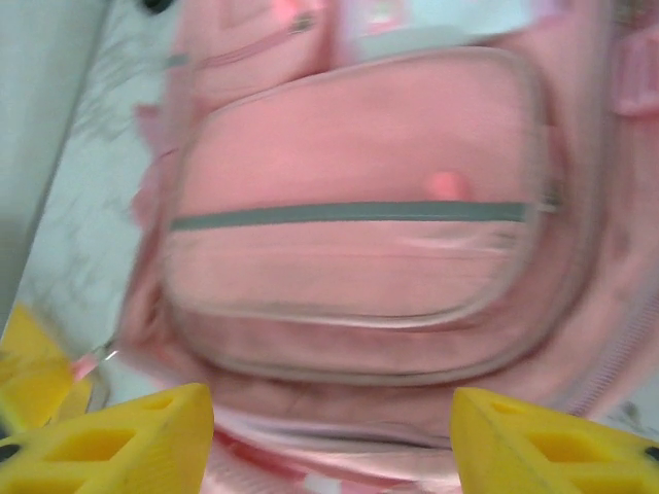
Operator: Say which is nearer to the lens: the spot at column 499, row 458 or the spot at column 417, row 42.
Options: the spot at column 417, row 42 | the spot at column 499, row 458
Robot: the spot at column 499, row 458
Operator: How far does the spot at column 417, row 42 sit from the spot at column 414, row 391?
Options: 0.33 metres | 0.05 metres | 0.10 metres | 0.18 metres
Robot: 0.18 metres
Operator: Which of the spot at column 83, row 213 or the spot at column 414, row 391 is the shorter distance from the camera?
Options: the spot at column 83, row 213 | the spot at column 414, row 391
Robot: the spot at column 414, row 391
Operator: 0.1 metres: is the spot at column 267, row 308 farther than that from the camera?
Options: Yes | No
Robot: Yes
